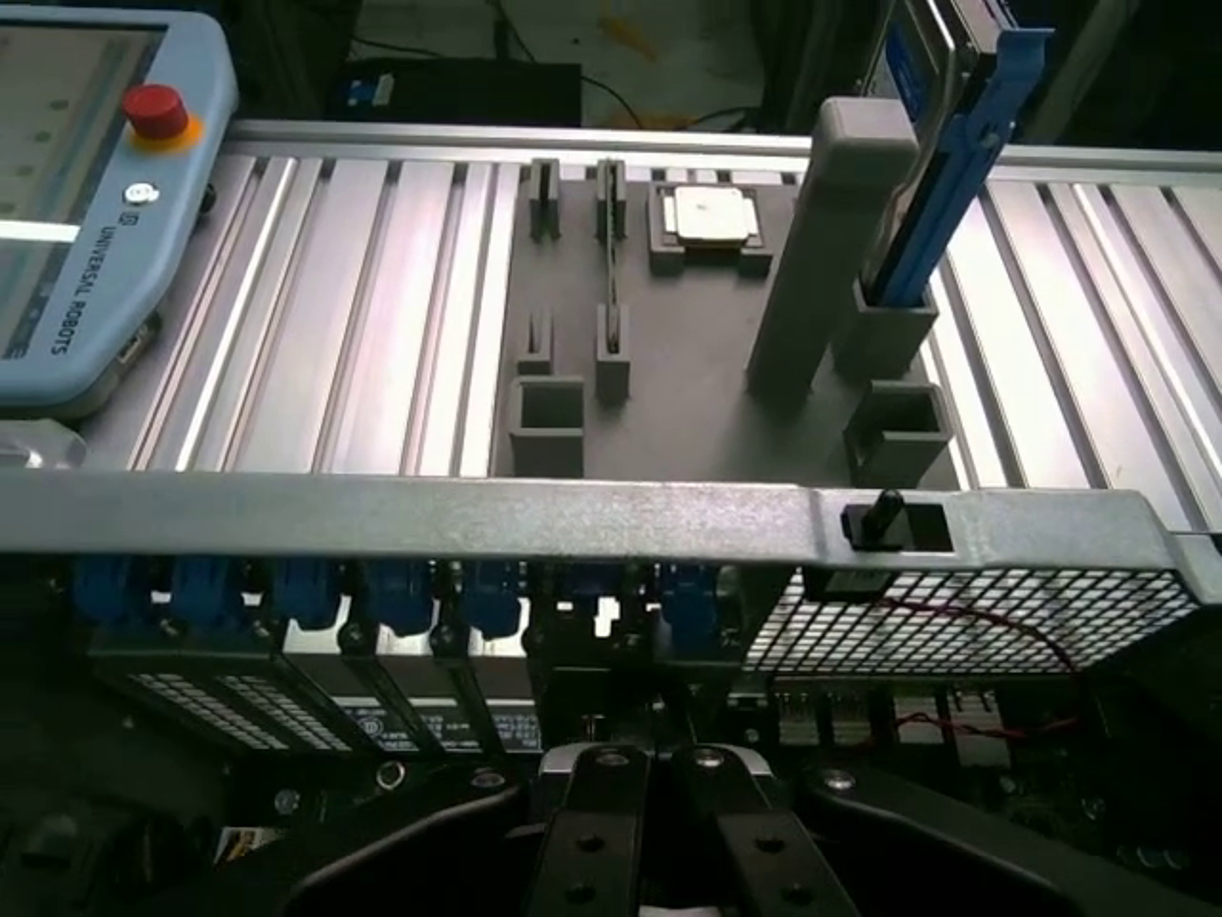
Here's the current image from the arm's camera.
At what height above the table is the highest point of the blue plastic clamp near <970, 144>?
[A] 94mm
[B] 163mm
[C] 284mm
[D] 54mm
B

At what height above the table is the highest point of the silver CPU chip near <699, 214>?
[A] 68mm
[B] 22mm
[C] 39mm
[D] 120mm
B

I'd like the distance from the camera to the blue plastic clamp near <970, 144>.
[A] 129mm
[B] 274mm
B

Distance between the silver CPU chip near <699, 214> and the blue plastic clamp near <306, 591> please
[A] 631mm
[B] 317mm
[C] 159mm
B

